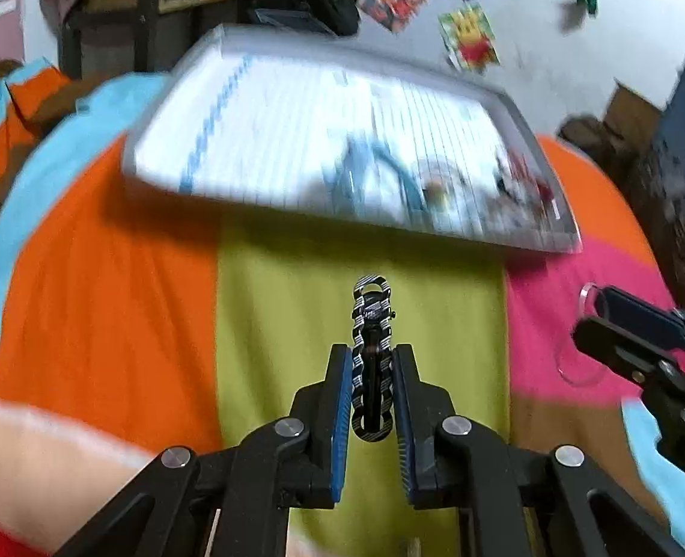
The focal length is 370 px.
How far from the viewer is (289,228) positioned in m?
0.246

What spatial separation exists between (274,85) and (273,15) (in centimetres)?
124.4

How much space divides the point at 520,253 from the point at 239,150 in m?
0.231

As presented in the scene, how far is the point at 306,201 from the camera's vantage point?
0.214 m

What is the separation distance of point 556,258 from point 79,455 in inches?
14.43

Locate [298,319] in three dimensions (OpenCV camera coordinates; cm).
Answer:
(-2.7, 2.6, 23.1)

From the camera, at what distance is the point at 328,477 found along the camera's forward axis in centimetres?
6.8

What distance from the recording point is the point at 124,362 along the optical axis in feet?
0.651

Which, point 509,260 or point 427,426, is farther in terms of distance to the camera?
point 509,260

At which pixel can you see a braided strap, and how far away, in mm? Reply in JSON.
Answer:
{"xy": [374, 354], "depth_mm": 119}

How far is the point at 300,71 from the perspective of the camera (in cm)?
34.8

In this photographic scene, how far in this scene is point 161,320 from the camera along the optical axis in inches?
8.45

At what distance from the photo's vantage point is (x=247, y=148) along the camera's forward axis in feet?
0.880

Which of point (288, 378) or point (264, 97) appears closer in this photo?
point (288, 378)

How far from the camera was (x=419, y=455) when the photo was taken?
0.072 m

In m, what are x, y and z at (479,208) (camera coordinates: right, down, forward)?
(0.105, -0.053, 0.266)

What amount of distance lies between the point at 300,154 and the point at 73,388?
236 mm

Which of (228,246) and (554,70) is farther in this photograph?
(554,70)
